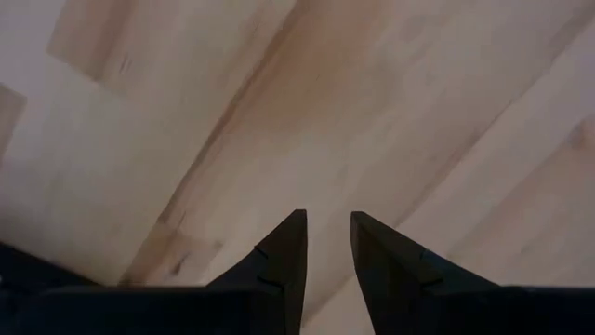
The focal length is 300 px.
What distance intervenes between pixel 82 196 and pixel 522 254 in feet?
1.022

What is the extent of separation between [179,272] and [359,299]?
0.444 feet

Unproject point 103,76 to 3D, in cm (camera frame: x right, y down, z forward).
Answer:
(-10.6, -5.1, 16.2)

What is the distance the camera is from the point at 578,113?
186mm

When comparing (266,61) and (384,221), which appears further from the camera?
(384,221)

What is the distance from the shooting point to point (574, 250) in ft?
0.744

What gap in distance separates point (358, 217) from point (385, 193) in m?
0.106

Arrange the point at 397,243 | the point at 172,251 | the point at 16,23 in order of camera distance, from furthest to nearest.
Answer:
the point at 172,251 > the point at 16,23 > the point at 397,243

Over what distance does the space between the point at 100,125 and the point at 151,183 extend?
4.3cm

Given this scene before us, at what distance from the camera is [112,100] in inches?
6.56

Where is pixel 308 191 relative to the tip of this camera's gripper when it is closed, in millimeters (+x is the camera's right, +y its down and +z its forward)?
(-5, -6, 85)

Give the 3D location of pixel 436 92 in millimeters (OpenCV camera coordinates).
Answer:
(80, -46, 176)

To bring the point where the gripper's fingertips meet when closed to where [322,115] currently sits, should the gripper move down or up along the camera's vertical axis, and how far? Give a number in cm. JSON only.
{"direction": "up", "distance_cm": 5.1}

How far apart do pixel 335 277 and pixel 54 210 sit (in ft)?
0.634

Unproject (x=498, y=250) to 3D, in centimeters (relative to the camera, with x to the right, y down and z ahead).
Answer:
(14.9, 6.0, 22.2)

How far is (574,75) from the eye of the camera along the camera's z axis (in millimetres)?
177

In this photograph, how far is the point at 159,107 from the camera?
0.557 feet

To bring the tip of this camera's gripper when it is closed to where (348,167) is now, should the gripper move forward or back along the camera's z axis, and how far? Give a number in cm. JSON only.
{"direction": "forward", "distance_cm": 8.1}

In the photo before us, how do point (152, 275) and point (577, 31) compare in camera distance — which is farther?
point (152, 275)

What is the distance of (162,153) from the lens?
18.0 centimetres

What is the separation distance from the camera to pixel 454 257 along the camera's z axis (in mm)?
222

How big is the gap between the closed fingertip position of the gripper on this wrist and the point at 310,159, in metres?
0.082

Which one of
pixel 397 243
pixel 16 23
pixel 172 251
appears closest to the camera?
pixel 397 243

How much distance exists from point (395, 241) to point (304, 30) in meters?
0.125

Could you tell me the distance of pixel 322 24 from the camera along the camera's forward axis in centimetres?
15.9

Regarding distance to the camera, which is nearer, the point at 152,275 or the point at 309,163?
the point at 309,163

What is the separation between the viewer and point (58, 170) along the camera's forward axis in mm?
180
